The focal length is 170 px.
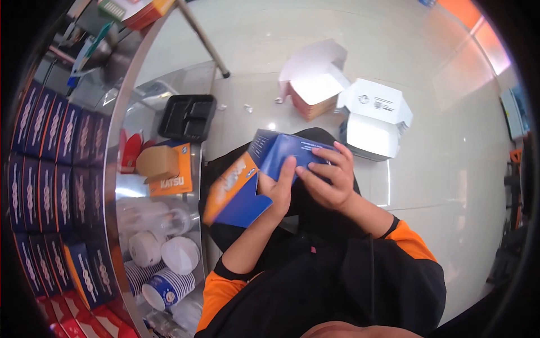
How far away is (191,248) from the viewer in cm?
50.0

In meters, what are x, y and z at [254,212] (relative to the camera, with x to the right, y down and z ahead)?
(-0.020, 0.048, 0.217)

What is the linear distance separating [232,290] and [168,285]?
1.024 feet

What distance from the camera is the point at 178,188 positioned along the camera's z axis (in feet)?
1.820

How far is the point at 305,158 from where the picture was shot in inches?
10.17

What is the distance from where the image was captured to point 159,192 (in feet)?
1.875

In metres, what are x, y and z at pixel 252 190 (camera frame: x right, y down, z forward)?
(-0.023, 0.021, 0.234)

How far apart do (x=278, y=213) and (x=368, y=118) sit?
482mm

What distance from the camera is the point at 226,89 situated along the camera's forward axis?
71.4 centimetres

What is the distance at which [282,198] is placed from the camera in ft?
0.768

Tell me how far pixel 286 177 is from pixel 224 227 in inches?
14.16

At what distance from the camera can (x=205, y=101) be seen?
54.3 centimetres

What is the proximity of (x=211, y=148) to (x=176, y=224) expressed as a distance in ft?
1.120

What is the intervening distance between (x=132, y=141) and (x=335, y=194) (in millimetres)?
739

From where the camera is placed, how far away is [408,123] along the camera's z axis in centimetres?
45.4

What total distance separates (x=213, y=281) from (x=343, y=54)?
2.479ft

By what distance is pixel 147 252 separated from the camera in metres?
0.430

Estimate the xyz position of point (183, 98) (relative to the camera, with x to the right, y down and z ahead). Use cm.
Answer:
(-32.9, -29.1, 55.7)
